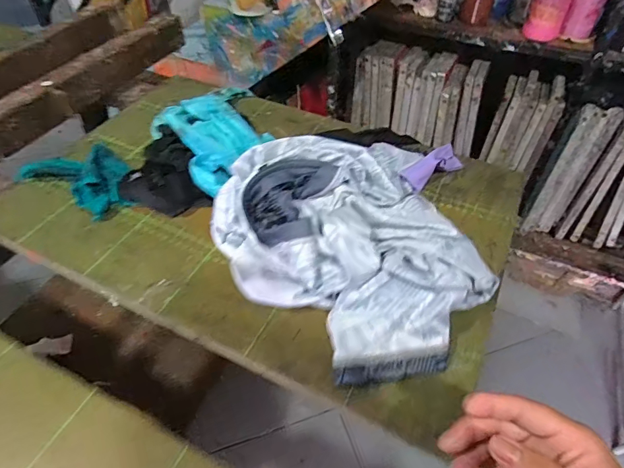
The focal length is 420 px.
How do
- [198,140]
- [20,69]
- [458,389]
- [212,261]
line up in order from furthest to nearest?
1. [20,69]
2. [198,140]
3. [212,261]
4. [458,389]

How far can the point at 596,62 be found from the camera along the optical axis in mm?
1342

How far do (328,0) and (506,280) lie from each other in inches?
49.38

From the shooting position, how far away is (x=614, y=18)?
128.3 centimetres

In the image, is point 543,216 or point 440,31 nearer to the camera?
point 440,31

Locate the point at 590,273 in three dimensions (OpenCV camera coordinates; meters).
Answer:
(1.043, 0.147, 1.585)

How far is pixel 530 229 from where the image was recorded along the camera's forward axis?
1.669 meters

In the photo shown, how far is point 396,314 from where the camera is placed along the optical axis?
38.9 centimetres

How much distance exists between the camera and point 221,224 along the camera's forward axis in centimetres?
49.6

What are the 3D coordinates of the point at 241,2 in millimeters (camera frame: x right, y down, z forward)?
(-237, -779, 1424)

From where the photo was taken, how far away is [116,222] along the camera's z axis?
20.25 inches

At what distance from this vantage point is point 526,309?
1.667 meters

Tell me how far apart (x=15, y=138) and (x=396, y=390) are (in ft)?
2.123

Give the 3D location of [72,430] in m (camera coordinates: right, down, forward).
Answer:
(-0.199, 0.163, 0.352)

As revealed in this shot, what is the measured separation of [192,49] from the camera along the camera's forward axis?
1838 millimetres

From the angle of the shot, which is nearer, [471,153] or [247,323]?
[247,323]

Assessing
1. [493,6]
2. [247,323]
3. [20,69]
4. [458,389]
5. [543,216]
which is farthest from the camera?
[543,216]

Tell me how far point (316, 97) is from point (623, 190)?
1.261 meters

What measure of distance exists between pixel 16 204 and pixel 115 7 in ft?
1.879

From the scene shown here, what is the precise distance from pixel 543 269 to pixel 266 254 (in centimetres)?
156.5

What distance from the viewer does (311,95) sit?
192.3cm

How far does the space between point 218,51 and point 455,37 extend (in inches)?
35.18
